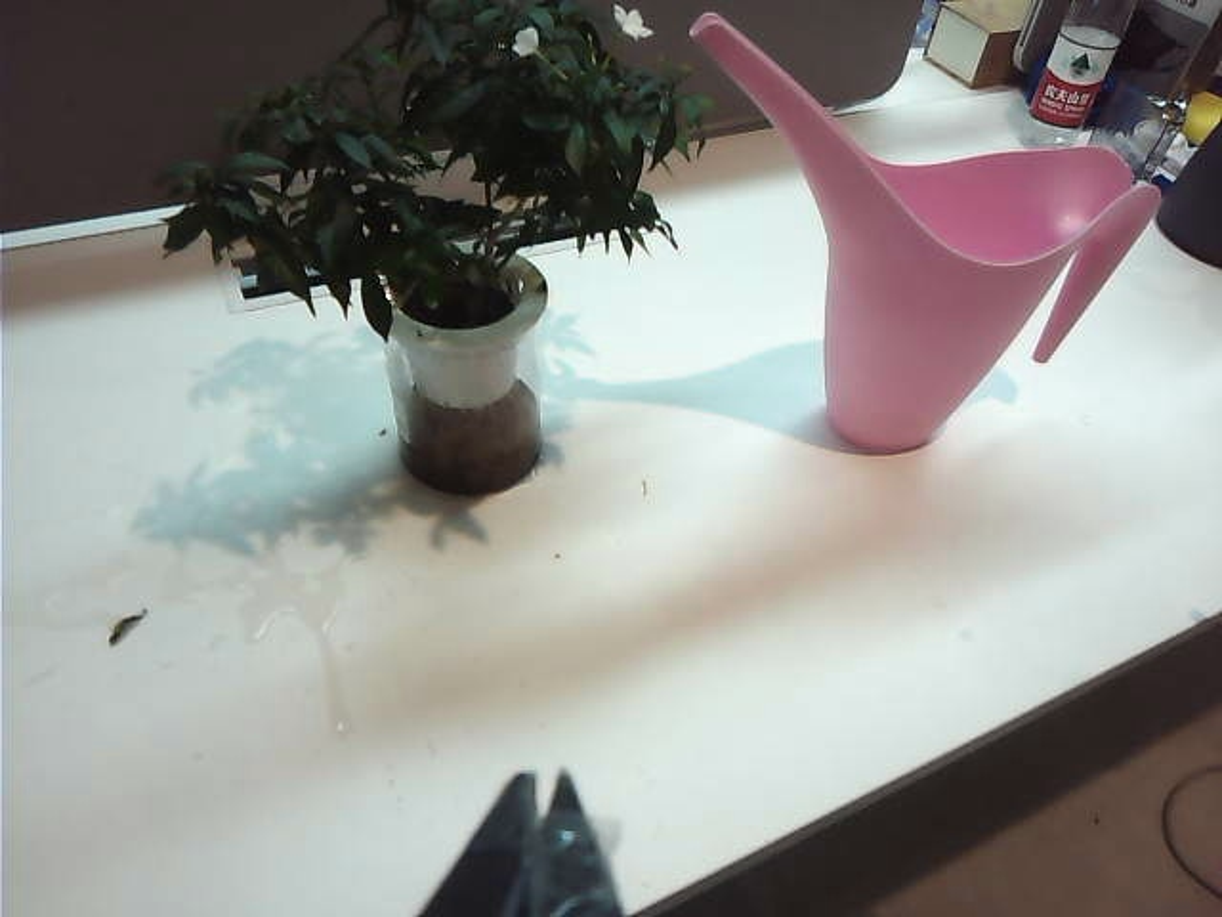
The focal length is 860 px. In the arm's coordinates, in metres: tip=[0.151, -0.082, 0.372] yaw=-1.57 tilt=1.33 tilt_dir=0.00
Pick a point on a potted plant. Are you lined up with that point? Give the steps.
Potted plant: pixel (510, 86)
Spot straight below the gripper: below the picture
Error right in the picture: about -0.053 m
Error up in the picture: about 0.388 m
Picture right, in the arm's axes = (cos(yaw), sin(yaw)) = (cos(-1.57), sin(-1.57)) = (0.001, -1.000)
Picture up, in the arm's axes = (-sin(yaw), cos(yaw)) = (1.000, 0.001)
Move = error right * picture right + error up * picture up = -0.053 * (0.001, -1.000) + 0.388 * (1.000, 0.001) = (0.388, 0.053) m
Goal = tip + move = (0.151, -0.082) + (0.388, 0.053) = (0.539, -0.029) m
Length of the move = sqrt(0.388^2 + 0.053^2) = 0.392 m
Lined up (within 0.02 m)? 0.392 >= 0.02, so no
